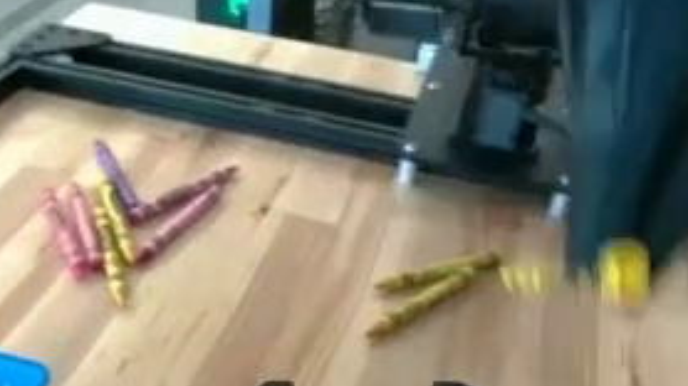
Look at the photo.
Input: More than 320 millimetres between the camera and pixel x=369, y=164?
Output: yep
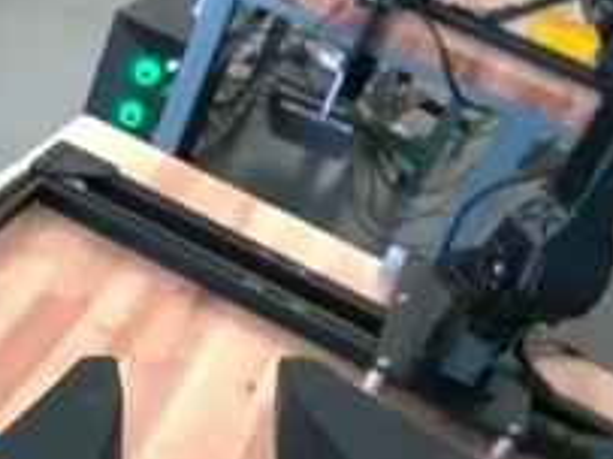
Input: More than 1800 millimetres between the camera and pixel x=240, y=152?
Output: yep
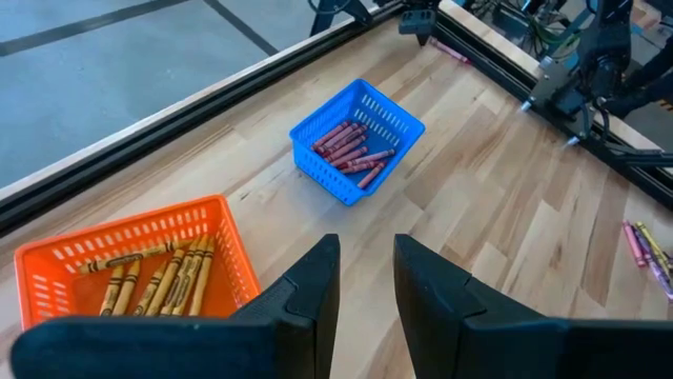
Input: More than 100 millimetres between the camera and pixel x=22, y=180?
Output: yep
